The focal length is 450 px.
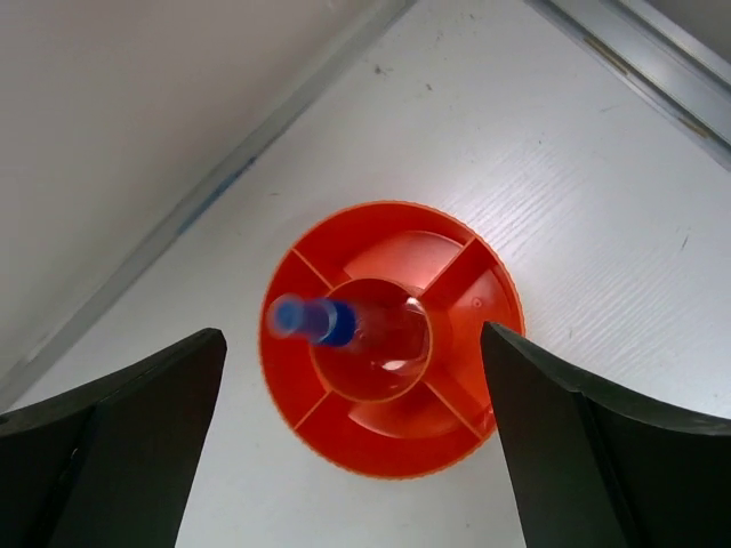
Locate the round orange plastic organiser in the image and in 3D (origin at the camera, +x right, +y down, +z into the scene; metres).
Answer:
[480, 308], at (0.069, 0.019, 0.276)

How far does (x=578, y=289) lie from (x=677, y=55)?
185mm

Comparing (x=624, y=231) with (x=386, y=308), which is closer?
(x=386, y=308)

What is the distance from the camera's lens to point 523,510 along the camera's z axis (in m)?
0.112

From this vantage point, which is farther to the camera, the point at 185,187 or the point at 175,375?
the point at 185,187

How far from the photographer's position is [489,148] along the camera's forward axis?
333mm

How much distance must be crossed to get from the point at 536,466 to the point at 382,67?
13.28 inches

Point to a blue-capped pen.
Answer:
(327, 321)

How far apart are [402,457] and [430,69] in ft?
0.930

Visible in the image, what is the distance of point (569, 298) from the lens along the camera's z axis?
12.11 inches

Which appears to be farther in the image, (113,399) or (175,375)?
(175,375)

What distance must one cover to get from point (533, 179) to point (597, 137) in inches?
2.02

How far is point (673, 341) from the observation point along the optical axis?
28.8cm

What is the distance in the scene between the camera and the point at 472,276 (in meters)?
0.264

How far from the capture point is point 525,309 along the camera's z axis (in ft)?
1.032

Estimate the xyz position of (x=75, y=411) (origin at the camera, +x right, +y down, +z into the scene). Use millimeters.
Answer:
(-52, 24, 80)

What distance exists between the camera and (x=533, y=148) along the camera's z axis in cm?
32.4

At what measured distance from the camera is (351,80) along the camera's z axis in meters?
0.370

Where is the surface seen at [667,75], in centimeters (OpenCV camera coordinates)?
(21.4, -14.4, 31.8)
